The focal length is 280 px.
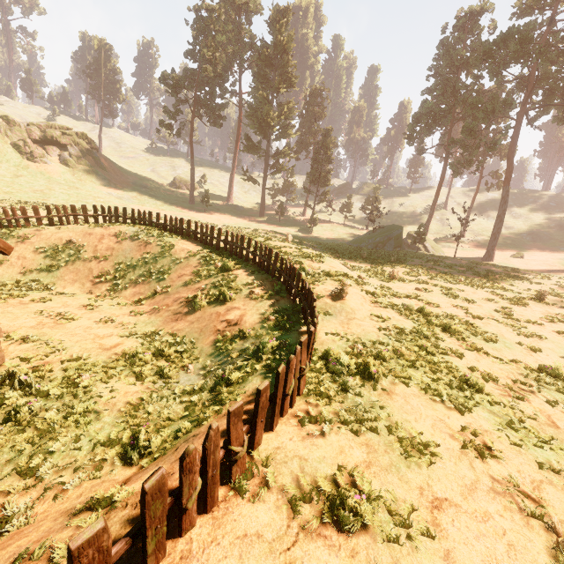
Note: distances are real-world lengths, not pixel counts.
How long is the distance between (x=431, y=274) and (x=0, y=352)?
24.0 meters

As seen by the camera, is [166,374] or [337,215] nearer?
[166,374]

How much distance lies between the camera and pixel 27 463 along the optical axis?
5227 millimetres

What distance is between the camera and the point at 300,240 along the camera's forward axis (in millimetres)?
36750

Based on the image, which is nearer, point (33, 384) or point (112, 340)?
point (33, 384)

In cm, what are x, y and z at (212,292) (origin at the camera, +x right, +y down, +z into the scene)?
(-312, 46, 1271)

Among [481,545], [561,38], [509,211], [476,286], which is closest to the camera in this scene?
[481,545]

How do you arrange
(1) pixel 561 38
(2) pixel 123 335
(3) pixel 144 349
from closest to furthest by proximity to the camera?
(3) pixel 144 349 → (2) pixel 123 335 → (1) pixel 561 38

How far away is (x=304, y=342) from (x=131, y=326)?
8.26 m

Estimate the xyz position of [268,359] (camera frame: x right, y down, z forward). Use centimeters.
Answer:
(-40, 228, 826)

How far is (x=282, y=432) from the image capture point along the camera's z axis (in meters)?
5.12

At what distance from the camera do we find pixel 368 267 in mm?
23094

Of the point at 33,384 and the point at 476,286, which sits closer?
the point at 33,384

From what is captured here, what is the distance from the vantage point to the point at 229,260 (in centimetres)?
1530

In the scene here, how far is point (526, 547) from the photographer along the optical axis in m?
3.72

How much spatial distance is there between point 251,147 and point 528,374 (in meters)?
49.3

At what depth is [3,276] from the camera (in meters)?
14.4

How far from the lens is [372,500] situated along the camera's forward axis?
4004 millimetres

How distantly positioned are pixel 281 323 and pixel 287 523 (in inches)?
246

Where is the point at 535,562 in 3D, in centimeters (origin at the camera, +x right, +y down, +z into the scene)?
(319, 354, 355)

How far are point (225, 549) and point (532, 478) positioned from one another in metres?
5.24

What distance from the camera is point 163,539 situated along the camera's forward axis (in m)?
3.12

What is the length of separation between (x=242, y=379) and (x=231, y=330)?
304 cm
